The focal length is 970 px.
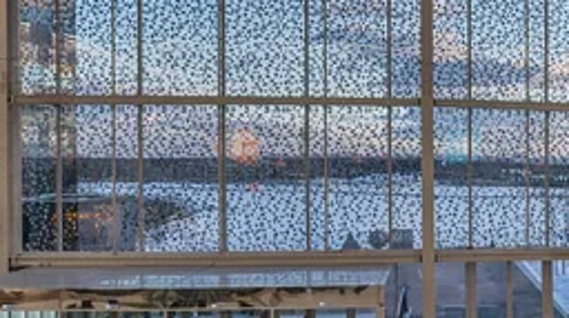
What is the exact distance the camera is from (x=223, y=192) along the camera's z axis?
20.2 m

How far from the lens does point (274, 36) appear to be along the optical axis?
20431mm

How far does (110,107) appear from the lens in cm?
2014

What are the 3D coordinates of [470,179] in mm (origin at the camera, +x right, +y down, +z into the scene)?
(3928, 440, 21106)

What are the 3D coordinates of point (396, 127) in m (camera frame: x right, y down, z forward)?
(2.34, -0.65, 20.75)

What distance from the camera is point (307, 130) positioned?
2047 cm

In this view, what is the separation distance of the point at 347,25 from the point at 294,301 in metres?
7.28

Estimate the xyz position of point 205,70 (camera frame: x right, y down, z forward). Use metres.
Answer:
(-1.66, -1.86, 20.26)

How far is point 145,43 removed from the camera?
20.1m

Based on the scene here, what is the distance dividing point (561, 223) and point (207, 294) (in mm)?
9711

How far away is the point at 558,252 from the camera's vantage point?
21.5m

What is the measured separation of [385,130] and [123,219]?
19.2 feet

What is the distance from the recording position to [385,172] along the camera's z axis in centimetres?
2070

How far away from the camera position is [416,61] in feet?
68.5

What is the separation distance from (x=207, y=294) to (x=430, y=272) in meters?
6.92

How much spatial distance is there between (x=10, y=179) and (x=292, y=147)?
5971 mm

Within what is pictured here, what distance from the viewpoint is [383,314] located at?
15950 mm

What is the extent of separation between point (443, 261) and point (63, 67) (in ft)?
29.6
